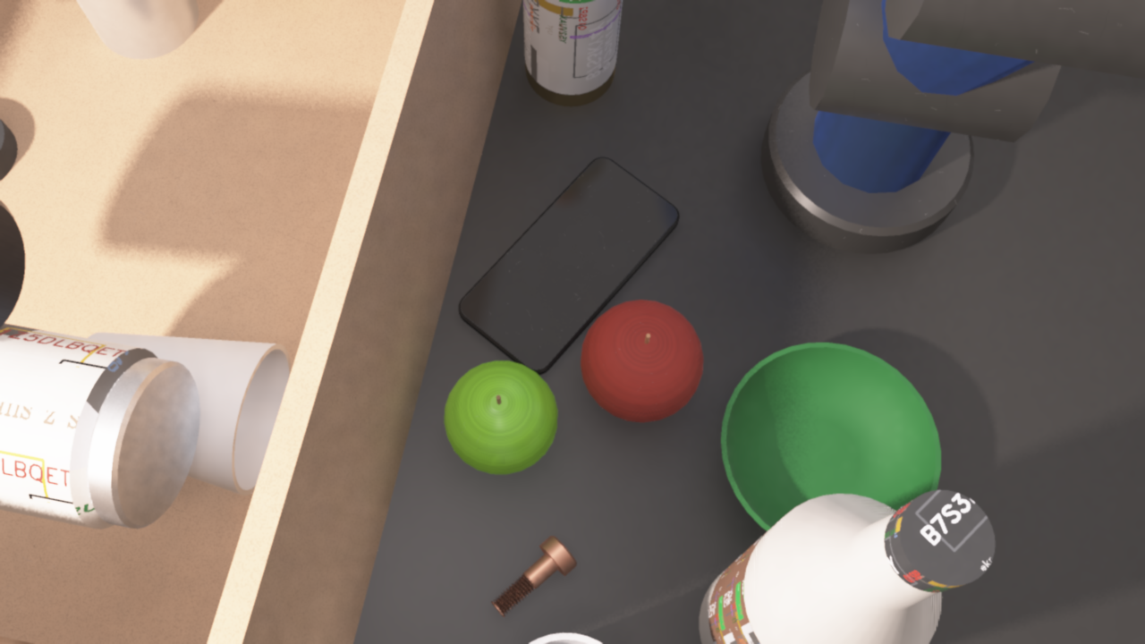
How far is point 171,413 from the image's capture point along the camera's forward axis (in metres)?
0.530

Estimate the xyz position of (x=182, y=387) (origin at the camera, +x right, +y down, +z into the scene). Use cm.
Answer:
(-19.5, 3.3, 53.6)

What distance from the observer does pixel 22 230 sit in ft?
2.275

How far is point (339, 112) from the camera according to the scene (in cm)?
73.0

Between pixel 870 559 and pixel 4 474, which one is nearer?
pixel 870 559

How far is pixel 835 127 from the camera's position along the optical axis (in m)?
0.653

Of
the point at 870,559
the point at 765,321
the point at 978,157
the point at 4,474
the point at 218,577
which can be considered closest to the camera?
the point at 870,559

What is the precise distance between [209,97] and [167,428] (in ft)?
0.961

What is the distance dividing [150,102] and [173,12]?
2.44 inches

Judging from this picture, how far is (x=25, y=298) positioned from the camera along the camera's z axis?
26.64 inches

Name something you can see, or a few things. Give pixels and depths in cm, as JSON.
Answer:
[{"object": "phone", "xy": [568, 265], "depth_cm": 68.8}, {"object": "bowl", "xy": [826, 432], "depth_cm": 65.7}]

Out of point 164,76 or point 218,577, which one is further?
point 164,76

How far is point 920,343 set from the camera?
2.241ft

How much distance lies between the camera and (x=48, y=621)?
1.993 ft

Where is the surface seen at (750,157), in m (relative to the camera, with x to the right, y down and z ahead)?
(0.121, -0.111, 0.729)

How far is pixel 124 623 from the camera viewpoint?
1.994 feet

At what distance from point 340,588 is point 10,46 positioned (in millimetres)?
466
